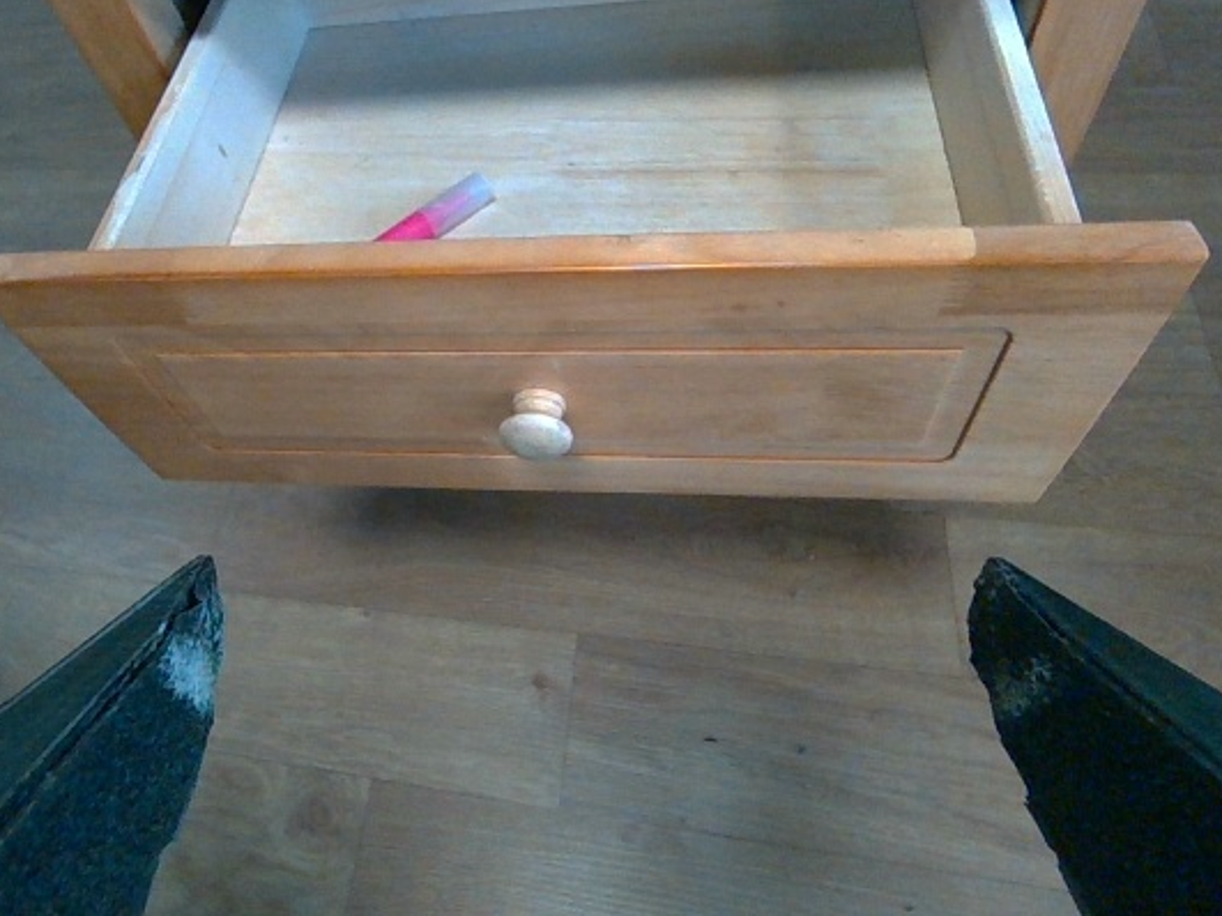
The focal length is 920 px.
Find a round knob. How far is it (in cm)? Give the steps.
Position in the image: (535, 433)
Edge pixels: (536, 390), (536, 459)
Apparent span = 459 - 390 = 69 px
True span ≈ 2.3 cm
Distance = focal length × true span / apparent span = 920 × 2.3 / 69 = 30.7 cm
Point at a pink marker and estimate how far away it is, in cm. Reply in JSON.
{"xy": [468, 196], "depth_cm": 42.1}
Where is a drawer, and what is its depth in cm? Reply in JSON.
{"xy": [785, 254], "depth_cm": 24.7}
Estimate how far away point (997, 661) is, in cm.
9.4
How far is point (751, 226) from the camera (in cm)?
39.3
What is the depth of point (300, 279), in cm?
27.5
